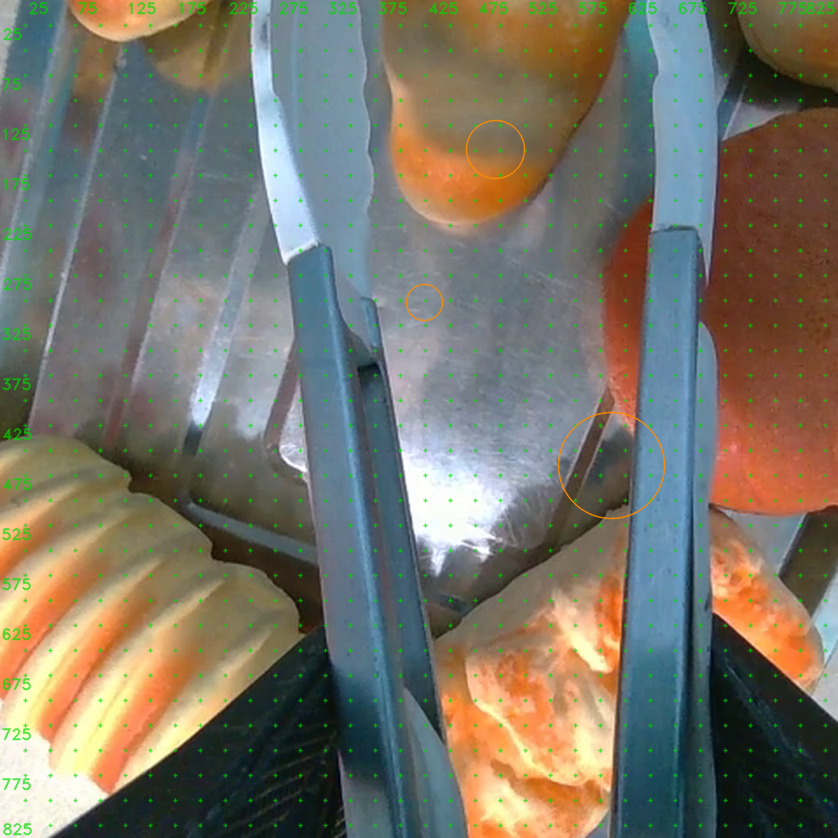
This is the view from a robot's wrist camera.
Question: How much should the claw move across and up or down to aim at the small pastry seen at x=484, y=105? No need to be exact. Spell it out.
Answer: left one centimetre / up six centimetres

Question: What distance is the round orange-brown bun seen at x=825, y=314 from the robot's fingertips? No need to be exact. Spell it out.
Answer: nine centimetres

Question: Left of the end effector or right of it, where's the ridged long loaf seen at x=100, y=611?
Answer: left

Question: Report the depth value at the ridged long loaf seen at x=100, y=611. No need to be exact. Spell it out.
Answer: sixteen centimetres

